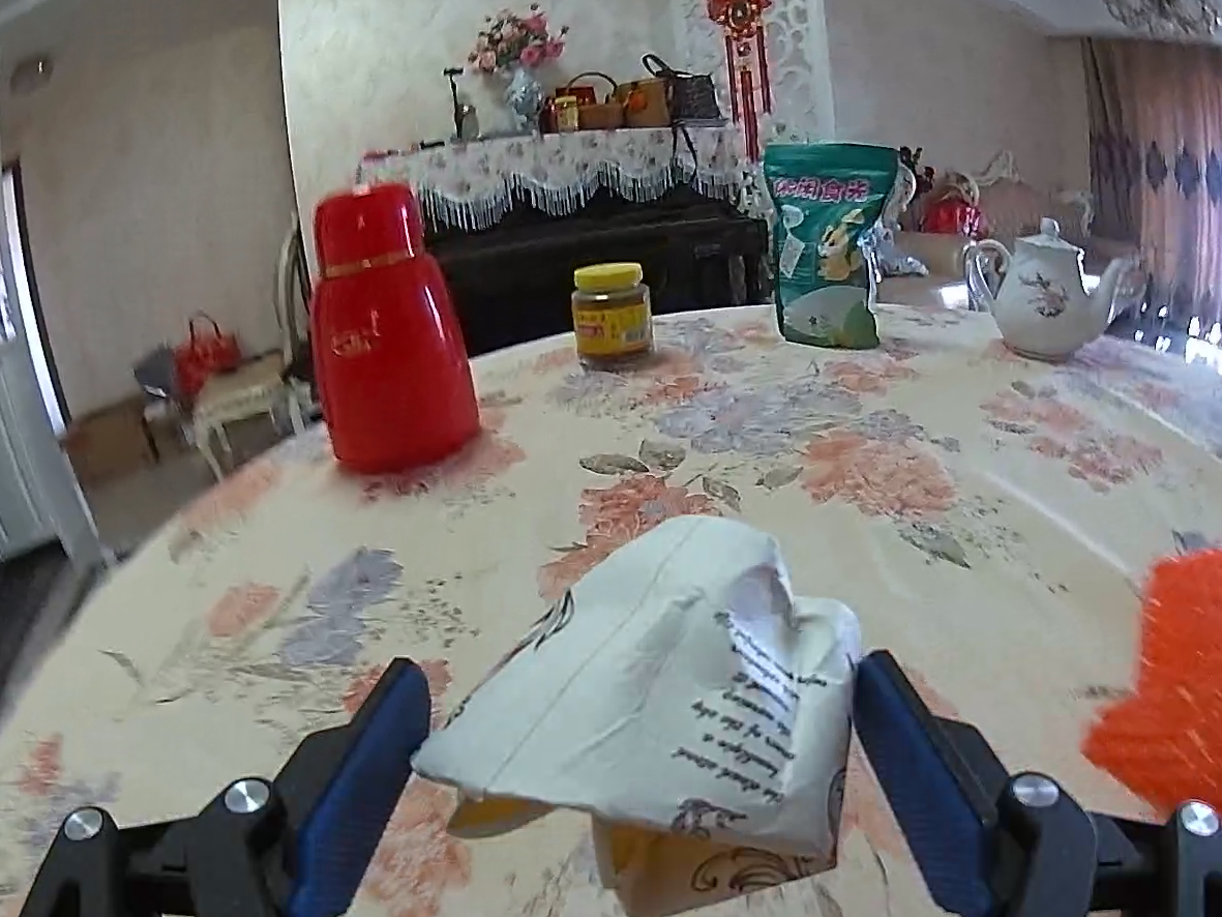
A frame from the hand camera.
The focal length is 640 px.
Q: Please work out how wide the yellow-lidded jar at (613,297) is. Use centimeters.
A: 8.5 cm
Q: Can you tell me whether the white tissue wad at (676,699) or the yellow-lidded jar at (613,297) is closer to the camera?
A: the white tissue wad
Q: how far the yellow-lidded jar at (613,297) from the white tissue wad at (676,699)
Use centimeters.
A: 62.1 cm
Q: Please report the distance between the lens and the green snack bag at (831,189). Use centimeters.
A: 64.8 cm
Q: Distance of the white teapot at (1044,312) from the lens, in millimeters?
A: 605 mm
